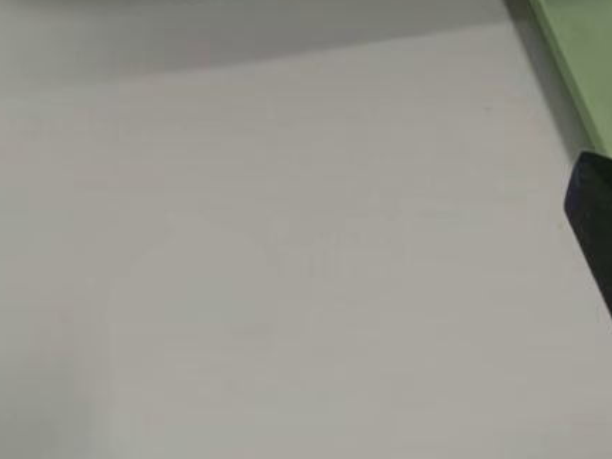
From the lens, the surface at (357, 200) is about 15 inches away.
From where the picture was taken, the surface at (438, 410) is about 14 inches away.
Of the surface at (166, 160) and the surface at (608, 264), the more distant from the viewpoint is the surface at (166, 160).
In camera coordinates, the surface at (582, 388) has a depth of 14 inches.
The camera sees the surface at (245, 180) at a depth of 15 inches.
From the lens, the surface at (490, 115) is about 16 inches away.
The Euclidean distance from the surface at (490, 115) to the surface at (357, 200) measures 3 inches.
